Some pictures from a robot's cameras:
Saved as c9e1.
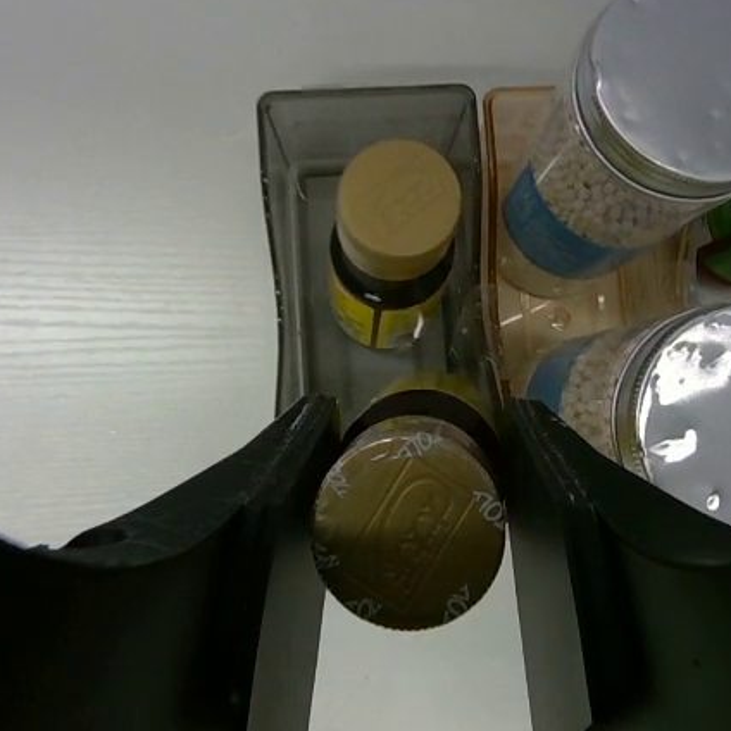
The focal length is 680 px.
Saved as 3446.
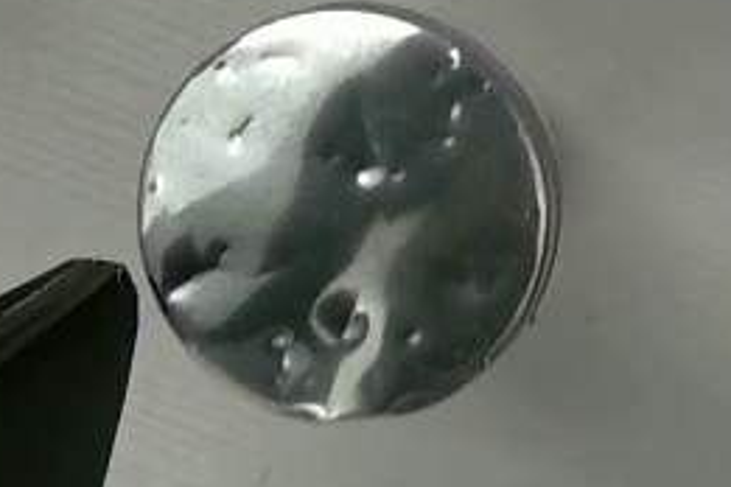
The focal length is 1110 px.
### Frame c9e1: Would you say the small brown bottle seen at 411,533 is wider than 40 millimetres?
Nope.

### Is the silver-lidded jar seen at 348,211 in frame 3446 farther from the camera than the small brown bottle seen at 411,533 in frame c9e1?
Yep.

